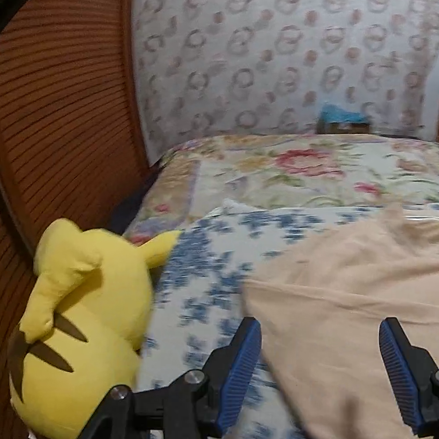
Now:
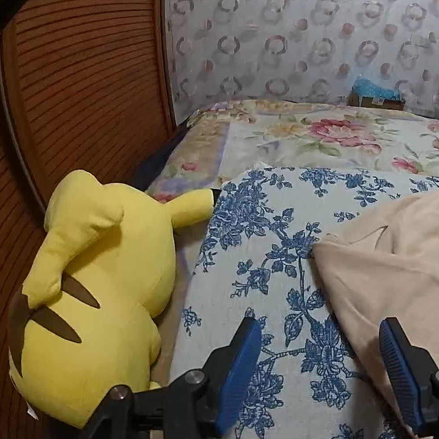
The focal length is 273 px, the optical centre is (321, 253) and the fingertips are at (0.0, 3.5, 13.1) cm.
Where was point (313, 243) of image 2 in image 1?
[241, 280]
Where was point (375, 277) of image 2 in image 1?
[286, 306]
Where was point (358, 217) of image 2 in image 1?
[281, 255]
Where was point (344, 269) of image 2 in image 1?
[261, 301]
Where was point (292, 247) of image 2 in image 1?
[227, 285]
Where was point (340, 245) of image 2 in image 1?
[259, 281]
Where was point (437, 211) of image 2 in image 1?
[355, 241]
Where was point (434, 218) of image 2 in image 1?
[351, 248]
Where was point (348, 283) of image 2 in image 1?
[264, 313]
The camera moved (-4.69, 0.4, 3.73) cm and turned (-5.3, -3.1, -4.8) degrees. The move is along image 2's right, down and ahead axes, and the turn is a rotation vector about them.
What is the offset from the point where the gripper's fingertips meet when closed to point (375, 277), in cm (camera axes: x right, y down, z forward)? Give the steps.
Same point in image 1: (286, 306)
Lens distortion: small
With the camera's turn undone = (286, 306) rotated by (5.3, 3.1, 4.8) degrees = (298, 278)
Disparity in x = 298 - 375 = -77 px
Pixels from centre = 298 - 321 = -23 px
Depth = (focal length * move right - pixels from centre * move ahead) / disparity = (273 * (-4.69) - (-23) * 3.73) / (-77) = (-1280.37 - (-85.79)) / (-77) = -1194.58 / (-77) = 15.5 cm
Right of the camera = (x - centre x) * depth / focal length = (375 - 321) * 15.5 / 273 = 3.1 cm
Down from the camera = (y - centre y) * depth / focal length = (277 - 253) * 15.5 / 273 = 1.4 cm
Offset = (right, down, depth) - fingertips = (3.1, 1.4, 15.5) - (0.0, 3.5, 13.1) = (3.1, -2.1, 2.4) cm
Between the fingers? no
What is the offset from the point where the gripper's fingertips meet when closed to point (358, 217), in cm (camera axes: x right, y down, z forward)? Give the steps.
Same point in image 1: (281, 255)
Lens distortion: small
With the camera's turn undone = (281, 255) rotated by (5.3, 3.1, 4.8) degrees = (297, 227)
Disparity in x = 297 - 358 = -61 px
Pixels from centre = 297 - 321 = -24 px
Depth = (focal length * move right - pixels from centre * move ahead) / disparity = (273 * (-4.69) - (-24) * 3.73) / (-61) = (-1280.37 - (-89.52)) / (-61) = -1190.85 / (-61) = 19.5 cm
Right of the camera = (x - centre x) * depth / focal length = (358 - 321) * 19.5 / 273 = 2.6 cm
Down from the camera = (y - centre y) * depth / focal length = (217 - 253) * 19.5 / 273 = -2.6 cm
Offset = (right, down, depth) - fingertips = (2.6, -2.6, 19.5) - (0.0, 3.5, 13.1) = (2.6, -6.1, 6.4) cm
Between the fingers? no
